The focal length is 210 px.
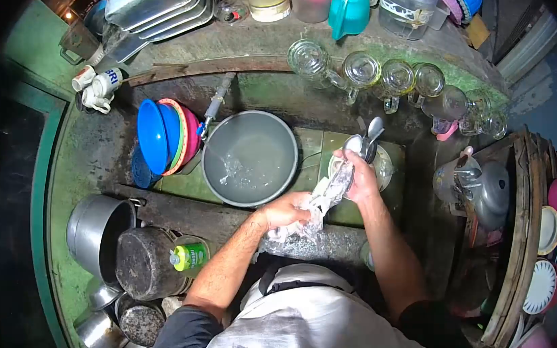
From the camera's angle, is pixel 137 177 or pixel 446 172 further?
pixel 137 177

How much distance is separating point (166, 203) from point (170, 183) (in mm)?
283

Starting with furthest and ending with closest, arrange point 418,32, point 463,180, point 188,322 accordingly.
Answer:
point 463,180, point 418,32, point 188,322

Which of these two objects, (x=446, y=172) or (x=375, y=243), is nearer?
(x=375, y=243)

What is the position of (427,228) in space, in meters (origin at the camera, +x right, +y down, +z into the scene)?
(0.534, 0.186, 0.584)

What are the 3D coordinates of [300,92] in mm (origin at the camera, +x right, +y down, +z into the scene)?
(71, -272, 654)

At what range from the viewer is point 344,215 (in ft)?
2.94

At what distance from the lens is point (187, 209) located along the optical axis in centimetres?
75.1

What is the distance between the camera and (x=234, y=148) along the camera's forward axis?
792mm

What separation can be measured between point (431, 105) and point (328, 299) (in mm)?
481

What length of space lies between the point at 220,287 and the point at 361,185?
1.179ft

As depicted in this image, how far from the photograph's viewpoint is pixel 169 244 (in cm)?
68.6

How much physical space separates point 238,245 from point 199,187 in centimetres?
66.6

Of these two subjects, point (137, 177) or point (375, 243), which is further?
point (137, 177)

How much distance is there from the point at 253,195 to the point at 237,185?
0.241 feet

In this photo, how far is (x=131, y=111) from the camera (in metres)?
0.91

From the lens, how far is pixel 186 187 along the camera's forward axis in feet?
3.23

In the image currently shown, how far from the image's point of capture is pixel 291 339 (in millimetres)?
196

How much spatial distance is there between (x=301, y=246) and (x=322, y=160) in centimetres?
40.1

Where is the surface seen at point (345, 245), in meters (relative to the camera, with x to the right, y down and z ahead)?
(0.224, 0.237, 0.637)

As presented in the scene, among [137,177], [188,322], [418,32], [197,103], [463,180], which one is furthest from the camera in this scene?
[137,177]

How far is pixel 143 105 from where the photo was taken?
2.358 ft

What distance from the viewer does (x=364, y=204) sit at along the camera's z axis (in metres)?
0.42
